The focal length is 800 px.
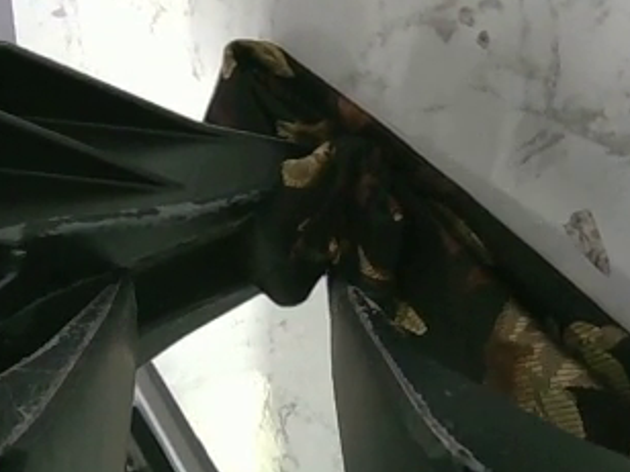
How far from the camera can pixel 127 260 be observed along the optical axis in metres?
0.144

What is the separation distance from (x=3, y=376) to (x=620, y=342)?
0.094 meters

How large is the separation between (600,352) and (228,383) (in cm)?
18.5

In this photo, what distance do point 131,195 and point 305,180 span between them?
0.121 ft

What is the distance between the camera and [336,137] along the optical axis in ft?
0.584

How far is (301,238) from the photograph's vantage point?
0.169m

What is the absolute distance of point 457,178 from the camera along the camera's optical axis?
6.22 inches

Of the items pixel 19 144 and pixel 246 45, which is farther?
pixel 246 45

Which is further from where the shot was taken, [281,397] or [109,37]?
[109,37]

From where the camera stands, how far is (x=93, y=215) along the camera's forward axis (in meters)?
0.138

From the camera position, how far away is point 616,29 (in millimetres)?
119

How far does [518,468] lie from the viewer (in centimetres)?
6.9

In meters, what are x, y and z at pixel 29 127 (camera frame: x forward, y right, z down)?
(0.150, -0.055, -0.021)

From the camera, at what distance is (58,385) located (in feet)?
0.310

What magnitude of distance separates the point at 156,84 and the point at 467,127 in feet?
0.493

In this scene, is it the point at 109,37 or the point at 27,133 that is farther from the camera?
the point at 109,37

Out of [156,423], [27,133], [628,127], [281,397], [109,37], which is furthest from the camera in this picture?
[156,423]

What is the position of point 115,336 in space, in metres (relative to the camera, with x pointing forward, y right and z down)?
(0.122, -0.031, 0.015)

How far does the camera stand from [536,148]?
5.45 inches

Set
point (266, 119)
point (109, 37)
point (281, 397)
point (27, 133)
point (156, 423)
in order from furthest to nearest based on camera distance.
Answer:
point (156, 423), point (109, 37), point (281, 397), point (266, 119), point (27, 133)

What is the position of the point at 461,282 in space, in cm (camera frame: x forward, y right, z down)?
(15.5, 2.7, 0.9)

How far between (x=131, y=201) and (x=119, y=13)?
0.158 metres

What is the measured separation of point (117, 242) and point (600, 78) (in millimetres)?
84
